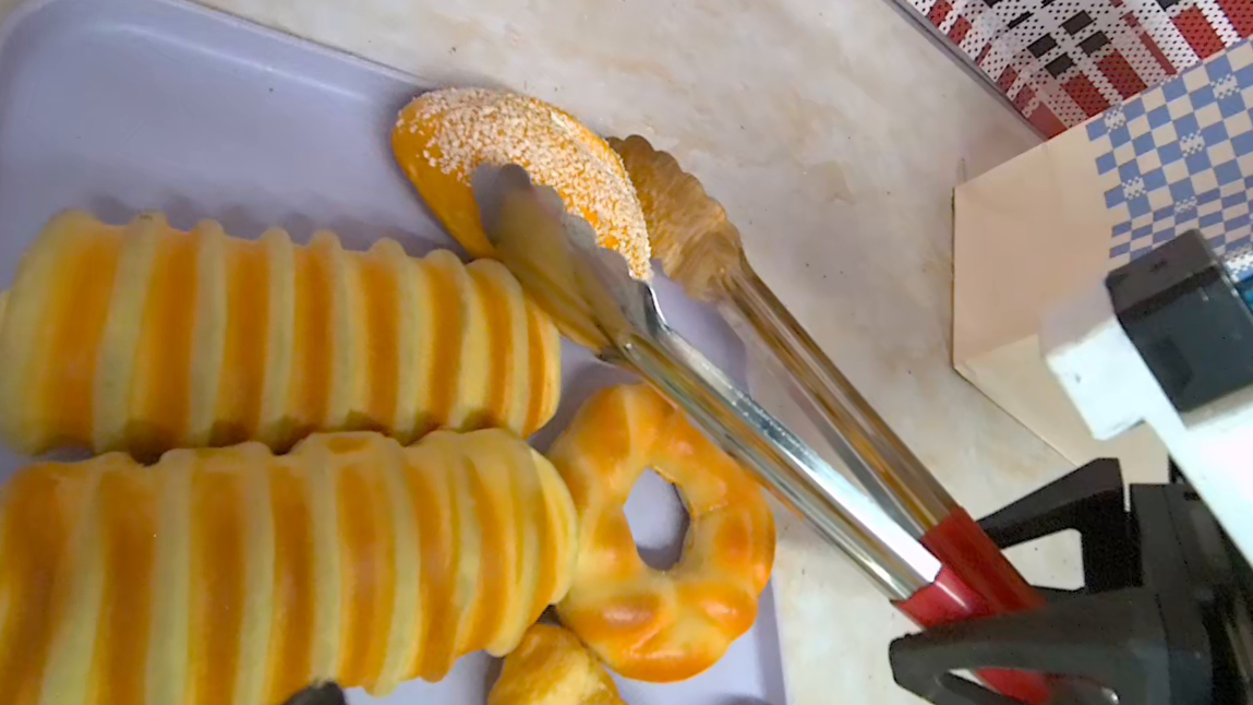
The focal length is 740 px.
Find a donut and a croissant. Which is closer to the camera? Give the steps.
Donut: at (660, 624), depth: about 25.7 cm
Croissant: at (136, 597), depth: about 15.2 cm
Compare the depths: 15.2 < 25.7
Answer: croissant
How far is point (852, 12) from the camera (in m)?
0.542
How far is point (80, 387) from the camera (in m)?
0.169
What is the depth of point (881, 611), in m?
0.370
